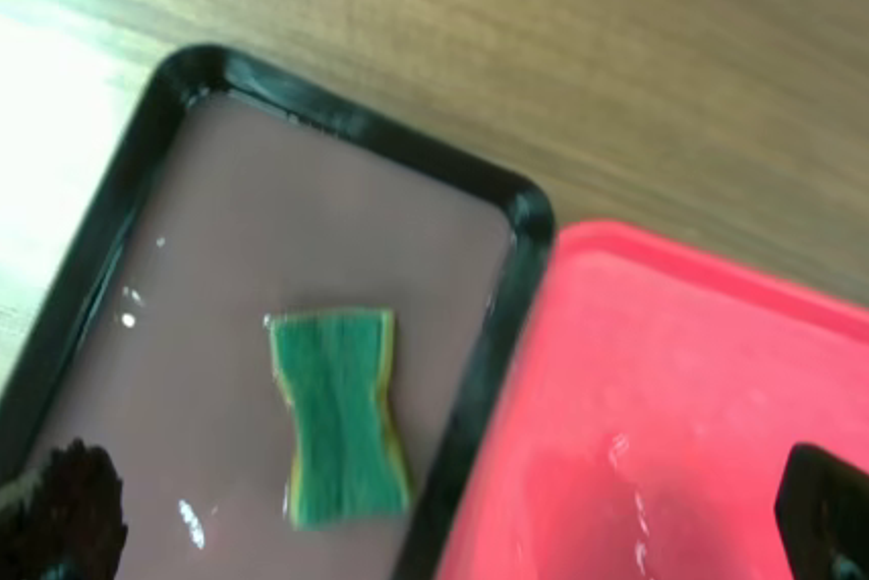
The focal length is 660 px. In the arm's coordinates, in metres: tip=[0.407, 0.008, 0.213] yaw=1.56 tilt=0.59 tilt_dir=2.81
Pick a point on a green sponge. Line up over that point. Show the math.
Green sponge: pixel (340, 414)
Spot straight below the gripper: (356, 370)
Gap right in the picture ≈ -0.007 m
Gap up in the picture ≈ -0.018 m
Picture right, in the arm's axes = (cos(yaw), sin(yaw)) = (cos(1.56), sin(1.56)) = (0.011, 1.000)
Picture up, in the arm's axes = (-sin(yaw), cos(yaw)) = (-1.000, 0.011)
Move = gap right · picture right + gap up · picture up = -0.007 · (0.011, 1.000) + (-0.018) · (-1.000, 0.011) = (0.018, -0.007) m
New position = tip + move = (0.407, 0.008) + (0.018, -0.007) = (0.425, 0.001) m
Distance to move = √(0.018² + (-0.007)²) = 0.019 m
Lined up to begin with (within 0.02 m)? 0.019 < 0.02, so yes
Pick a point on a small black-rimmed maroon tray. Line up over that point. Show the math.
Small black-rimmed maroon tray: pixel (206, 204)
Spot straight below the gripper: (356, 370)
Gap right in the picture ≈ -0.070 m
Gap up in the picture ≈ 0.074 m
Picture right, in the arm's axes = (cos(yaw), sin(yaw)) = (cos(1.56), sin(1.56)) = (0.011, 1.000)
Picture up, in the arm's axes = (-sin(yaw), cos(yaw)) = (-1.000, 0.011)
Move = gap right · picture right + gap up · picture up = -0.070 · (0.011, 1.000) + 0.074 · (-1.000, 0.011) = (-0.075, -0.069) m
New position = tip + move = (0.407, 0.008) + (-0.075, -0.069) = (0.332, -0.061) m
Distance to move = √((-0.075)² + (-0.069)²) = 0.102 m
Lined up to begin with (within 0.02 m)? 0.102 ≥ 0.02, so no
